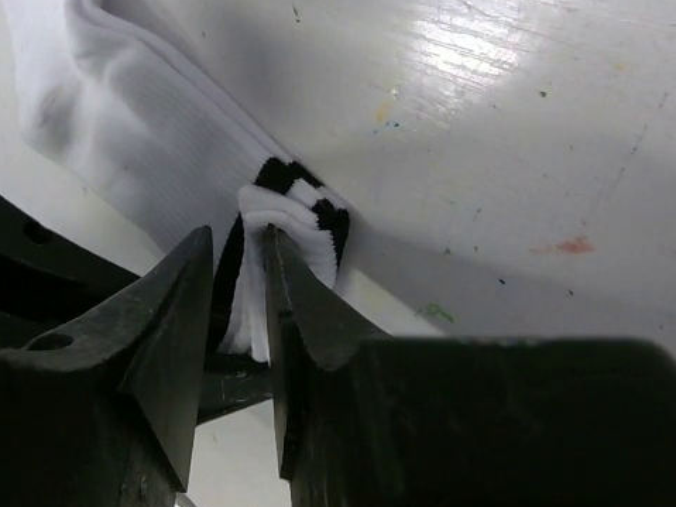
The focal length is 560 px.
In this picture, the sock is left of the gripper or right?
left
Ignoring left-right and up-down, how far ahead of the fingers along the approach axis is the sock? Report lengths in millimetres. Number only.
58
